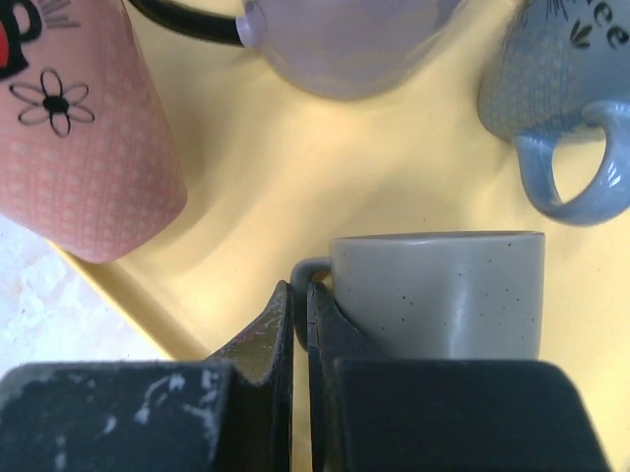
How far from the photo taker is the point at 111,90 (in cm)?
9.5

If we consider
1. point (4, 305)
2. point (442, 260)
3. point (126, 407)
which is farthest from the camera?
point (4, 305)

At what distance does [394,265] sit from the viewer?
0.102 m

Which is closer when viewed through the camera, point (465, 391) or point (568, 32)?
point (465, 391)

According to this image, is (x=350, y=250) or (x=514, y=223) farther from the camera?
(x=514, y=223)

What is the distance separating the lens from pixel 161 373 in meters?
0.033

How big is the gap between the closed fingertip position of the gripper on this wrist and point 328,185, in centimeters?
4.6

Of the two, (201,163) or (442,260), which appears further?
(201,163)

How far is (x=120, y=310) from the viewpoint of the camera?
142 millimetres

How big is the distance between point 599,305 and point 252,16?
0.605 ft

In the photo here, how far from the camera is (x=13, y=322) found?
0.151 meters

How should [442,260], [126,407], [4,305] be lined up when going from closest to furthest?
1. [126,407]
2. [442,260]
3. [4,305]

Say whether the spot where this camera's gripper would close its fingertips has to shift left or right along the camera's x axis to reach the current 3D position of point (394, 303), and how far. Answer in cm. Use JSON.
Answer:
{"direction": "right", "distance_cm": 2.5}

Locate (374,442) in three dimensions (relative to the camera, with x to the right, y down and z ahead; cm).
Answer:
(0.5, 1.6, 3.0)

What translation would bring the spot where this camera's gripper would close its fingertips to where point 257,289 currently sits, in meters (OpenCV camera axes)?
(-0.020, 0.000, 0.008)

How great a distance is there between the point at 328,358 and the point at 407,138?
119mm

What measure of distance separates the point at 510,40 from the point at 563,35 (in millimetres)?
32

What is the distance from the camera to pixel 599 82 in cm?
10.2

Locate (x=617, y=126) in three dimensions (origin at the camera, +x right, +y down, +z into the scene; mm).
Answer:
(81, -30, 102)

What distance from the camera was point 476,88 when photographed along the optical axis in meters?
0.172

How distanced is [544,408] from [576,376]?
16.6cm

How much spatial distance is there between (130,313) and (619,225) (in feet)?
0.690

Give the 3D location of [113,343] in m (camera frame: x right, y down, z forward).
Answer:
(-0.080, 0.042, 0.153)

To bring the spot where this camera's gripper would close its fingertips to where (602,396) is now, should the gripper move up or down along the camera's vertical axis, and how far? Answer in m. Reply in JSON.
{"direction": "down", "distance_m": 0.047}

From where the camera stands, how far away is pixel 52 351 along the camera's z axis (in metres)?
0.151

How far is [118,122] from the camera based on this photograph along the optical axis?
3.90 inches

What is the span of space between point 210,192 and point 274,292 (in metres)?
0.051
